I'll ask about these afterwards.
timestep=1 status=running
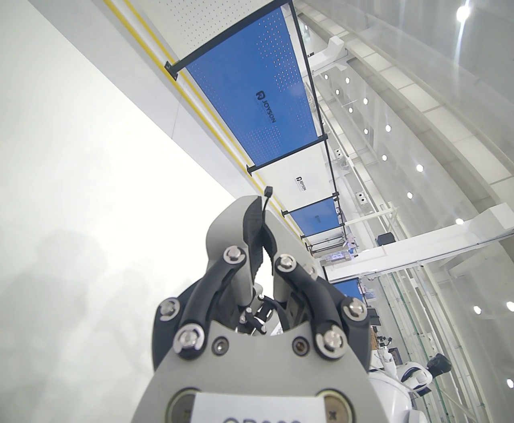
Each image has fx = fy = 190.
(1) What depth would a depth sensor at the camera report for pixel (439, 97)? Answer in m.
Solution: 3.87 m
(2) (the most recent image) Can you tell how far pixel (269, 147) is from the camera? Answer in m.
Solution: 2.42 m
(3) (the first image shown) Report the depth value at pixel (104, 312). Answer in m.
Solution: 0.18 m
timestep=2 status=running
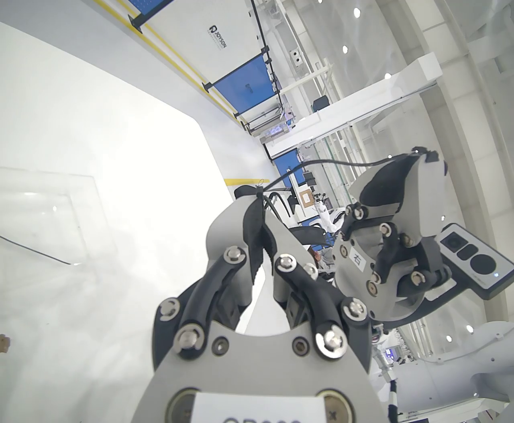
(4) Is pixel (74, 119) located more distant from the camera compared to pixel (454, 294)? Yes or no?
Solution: yes
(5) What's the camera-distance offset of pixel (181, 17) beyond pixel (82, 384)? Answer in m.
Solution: 1.60 m
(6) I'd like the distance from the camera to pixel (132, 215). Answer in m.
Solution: 0.28 m
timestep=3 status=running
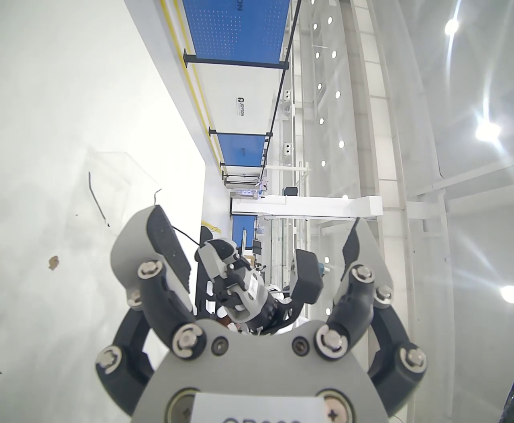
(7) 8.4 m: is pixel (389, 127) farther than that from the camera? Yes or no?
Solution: no
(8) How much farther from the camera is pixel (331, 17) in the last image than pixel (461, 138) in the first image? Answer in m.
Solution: 1.57 m
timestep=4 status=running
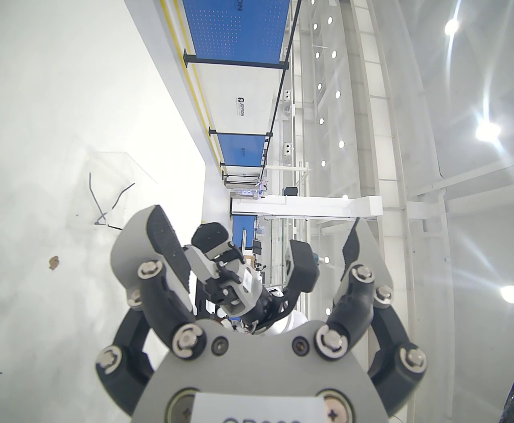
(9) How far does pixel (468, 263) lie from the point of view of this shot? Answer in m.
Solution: 2.85 m
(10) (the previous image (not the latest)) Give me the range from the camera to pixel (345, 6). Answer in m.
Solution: 4.88 m
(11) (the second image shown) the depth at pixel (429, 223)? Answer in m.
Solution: 0.11 m
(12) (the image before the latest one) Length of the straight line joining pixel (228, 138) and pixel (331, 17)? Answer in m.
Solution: 5.24 m
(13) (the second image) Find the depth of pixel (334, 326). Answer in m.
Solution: 0.06 m
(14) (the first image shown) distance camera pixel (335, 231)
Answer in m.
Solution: 4.44 m
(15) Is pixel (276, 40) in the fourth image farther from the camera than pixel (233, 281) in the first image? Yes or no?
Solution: yes
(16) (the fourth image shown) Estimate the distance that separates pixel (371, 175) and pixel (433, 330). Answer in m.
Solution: 3.40 m
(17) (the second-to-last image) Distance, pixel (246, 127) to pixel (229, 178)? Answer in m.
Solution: 2.04 m
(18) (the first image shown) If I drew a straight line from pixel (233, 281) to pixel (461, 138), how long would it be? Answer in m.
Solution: 5.48 m
